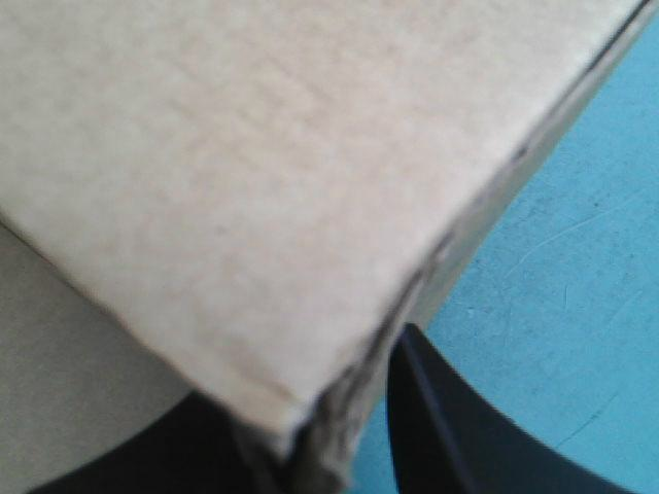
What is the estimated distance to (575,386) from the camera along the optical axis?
0.23 metres

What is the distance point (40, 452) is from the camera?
0.21 m

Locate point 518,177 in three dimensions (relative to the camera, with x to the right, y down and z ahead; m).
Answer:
(0.102, -0.025, 0.275)

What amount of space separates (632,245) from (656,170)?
5.1 cm

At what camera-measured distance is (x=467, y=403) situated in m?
0.08

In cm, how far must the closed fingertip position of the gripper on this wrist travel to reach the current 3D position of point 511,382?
14.4

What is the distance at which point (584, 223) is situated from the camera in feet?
0.88

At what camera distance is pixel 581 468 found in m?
0.07

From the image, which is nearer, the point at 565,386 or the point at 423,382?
the point at 423,382

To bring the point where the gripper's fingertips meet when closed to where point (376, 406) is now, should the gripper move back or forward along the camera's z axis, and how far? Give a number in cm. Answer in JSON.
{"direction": "forward", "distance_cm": 10.3}

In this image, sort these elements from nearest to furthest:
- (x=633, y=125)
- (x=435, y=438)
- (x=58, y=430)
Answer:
(x=435, y=438) → (x=58, y=430) → (x=633, y=125)

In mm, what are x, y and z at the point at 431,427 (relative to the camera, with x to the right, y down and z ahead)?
(16, 31, 78)

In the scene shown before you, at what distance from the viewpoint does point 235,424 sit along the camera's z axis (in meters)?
0.08

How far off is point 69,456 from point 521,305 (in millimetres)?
212

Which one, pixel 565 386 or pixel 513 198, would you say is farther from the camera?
pixel 513 198

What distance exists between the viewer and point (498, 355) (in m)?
0.24

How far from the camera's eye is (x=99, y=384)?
226 mm

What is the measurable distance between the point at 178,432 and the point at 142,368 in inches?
6.75

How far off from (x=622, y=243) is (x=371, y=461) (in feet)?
0.55

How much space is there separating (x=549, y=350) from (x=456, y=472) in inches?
7.80

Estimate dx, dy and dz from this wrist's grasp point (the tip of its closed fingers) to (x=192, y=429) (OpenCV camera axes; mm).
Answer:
(-21, -2, -48)

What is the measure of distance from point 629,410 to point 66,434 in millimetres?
246

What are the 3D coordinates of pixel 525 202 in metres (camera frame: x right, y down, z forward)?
(0.105, -0.011, 0.272)

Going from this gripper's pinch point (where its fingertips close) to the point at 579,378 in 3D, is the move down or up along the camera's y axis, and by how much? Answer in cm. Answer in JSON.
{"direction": "down", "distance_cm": 3.9}

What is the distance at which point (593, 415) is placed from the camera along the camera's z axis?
0.23 m

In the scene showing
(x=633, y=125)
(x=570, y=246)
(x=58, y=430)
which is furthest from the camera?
(x=633, y=125)
